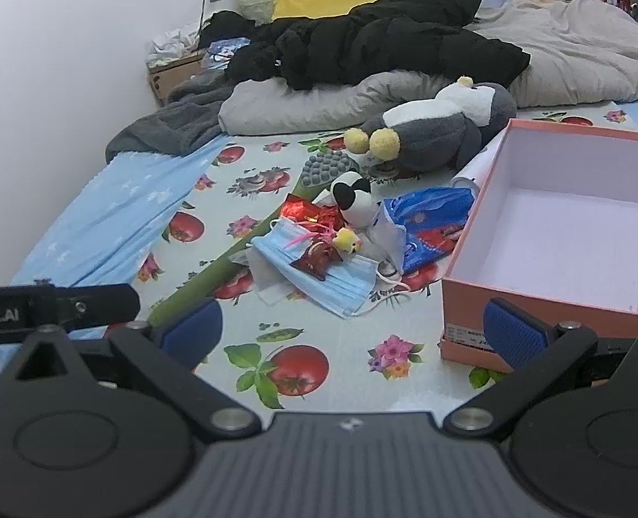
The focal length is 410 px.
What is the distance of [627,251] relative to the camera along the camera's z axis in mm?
423

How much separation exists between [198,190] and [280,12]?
146.5 centimetres

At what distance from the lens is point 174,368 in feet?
0.264

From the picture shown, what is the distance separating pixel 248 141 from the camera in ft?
2.964

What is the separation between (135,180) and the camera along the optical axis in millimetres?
917

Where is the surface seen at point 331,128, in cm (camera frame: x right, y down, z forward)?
(2.6, -28.5, 86.1)

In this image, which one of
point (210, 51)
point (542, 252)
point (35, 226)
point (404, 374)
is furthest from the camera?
point (210, 51)

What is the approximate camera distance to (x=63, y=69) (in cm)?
133.7

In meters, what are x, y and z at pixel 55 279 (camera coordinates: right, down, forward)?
(-0.515, 0.057, 0.679)

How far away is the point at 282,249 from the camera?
56.1 centimetres

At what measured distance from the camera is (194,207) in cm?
72.3

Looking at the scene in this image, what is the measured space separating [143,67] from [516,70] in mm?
1797

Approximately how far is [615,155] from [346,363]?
1.514 ft

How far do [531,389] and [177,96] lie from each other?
1.348m

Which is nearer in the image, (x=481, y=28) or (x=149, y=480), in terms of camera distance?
(x=149, y=480)

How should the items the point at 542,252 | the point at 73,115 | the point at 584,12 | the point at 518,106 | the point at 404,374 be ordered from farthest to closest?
the point at 73,115, the point at 584,12, the point at 518,106, the point at 542,252, the point at 404,374

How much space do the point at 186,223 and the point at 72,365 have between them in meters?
0.645

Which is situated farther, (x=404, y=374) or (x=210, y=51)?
(x=210, y=51)

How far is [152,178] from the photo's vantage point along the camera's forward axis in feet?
2.951

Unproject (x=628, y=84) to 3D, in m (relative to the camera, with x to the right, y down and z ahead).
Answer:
(0.704, -0.378, 0.670)

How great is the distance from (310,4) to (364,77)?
117.1cm

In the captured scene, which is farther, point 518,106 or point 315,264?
point 518,106

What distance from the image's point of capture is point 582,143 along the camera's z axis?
47.2 cm
